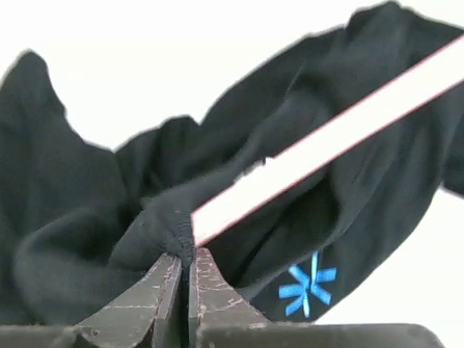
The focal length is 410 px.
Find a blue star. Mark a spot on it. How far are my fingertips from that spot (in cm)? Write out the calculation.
Where the fingertips would meet: at (186, 255), depth ≈ 14.9 cm
Blue star: at (308, 284), depth ≈ 30.7 cm
Ahead = object depth − fingertip depth = 30.7 − 14.9 = 15.8 cm
Right of the fingertips ≈ 8.6 cm
Down from the fingertips ≈ 3.9 cm
Total distance = √(ahead² + right² + down²) = √(15.8² + 8.6² + 3.9²) = 18.4 cm
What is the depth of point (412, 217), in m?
0.306
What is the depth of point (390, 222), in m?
0.298
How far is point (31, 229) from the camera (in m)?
0.292
